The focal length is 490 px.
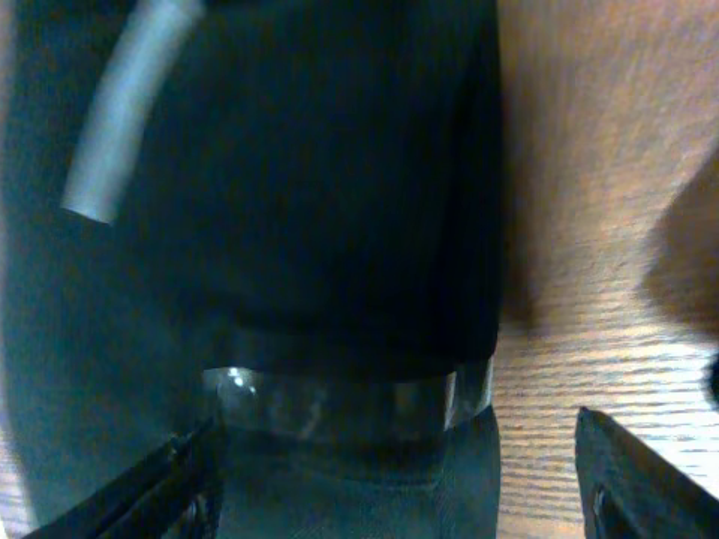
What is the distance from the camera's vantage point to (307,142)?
0.398ft

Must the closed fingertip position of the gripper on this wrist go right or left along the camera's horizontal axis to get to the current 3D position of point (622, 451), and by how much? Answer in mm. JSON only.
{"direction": "right", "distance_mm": 37}

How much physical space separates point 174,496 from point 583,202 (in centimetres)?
9.6

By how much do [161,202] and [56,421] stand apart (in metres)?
0.116

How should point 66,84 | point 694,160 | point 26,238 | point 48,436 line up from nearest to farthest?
point 694,160
point 66,84
point 26,238
point 48,436

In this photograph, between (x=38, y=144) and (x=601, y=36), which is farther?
(x=38, y=144)

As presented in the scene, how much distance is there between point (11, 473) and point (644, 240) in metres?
0.277

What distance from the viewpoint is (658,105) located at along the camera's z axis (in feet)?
0.311

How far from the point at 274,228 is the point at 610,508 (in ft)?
0.318

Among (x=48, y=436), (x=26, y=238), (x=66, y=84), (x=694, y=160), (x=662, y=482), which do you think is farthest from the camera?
(x=48, y=436)

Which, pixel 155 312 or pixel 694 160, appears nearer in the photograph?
pixel 694 160

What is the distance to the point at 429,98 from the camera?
108mm

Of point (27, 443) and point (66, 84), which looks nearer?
point (66, 84)

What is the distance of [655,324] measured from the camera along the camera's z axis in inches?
4.07

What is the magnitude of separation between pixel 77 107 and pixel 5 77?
4.1 centimetres

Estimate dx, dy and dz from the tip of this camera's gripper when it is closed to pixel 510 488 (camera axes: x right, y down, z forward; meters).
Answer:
(0.036, 0.024, 0.032)

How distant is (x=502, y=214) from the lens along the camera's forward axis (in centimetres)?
11.1

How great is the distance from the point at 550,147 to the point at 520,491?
0.288 feet

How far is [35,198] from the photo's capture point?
6.98 inches

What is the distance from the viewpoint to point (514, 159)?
0.109 metres

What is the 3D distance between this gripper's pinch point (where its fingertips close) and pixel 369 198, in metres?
0.057

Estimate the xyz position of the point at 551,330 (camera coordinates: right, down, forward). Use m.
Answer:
(0.046, 0.014, 0.113)

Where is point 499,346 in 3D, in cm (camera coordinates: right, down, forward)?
(3.5, 1.9, 11.9)

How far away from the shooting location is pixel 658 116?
0.312ft

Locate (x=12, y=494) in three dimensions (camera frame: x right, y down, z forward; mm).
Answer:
(-164, 107, 235)

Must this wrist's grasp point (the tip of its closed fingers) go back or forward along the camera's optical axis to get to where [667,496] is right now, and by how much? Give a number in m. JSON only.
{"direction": "back", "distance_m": 0.034}

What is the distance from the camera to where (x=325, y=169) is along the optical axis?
0.121 meters
